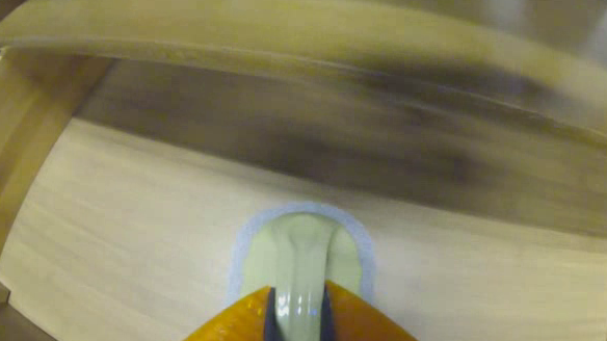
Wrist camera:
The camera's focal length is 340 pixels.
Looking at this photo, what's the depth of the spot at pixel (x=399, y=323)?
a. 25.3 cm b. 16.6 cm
b
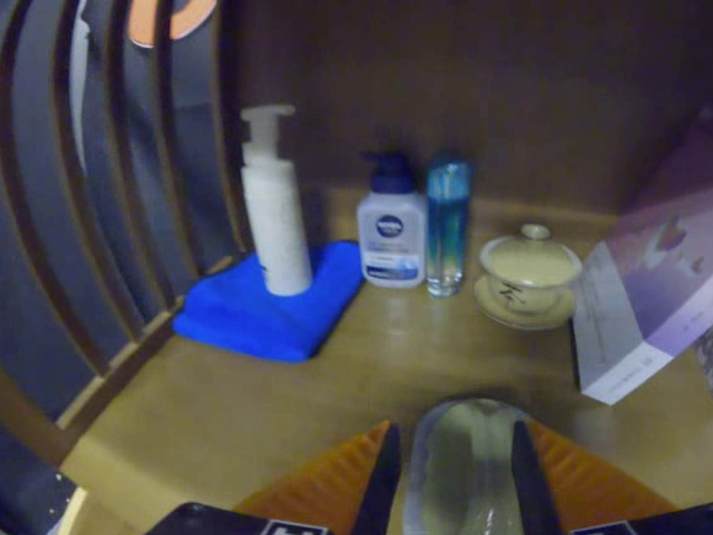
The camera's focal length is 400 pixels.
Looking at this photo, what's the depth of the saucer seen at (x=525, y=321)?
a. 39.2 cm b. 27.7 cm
b
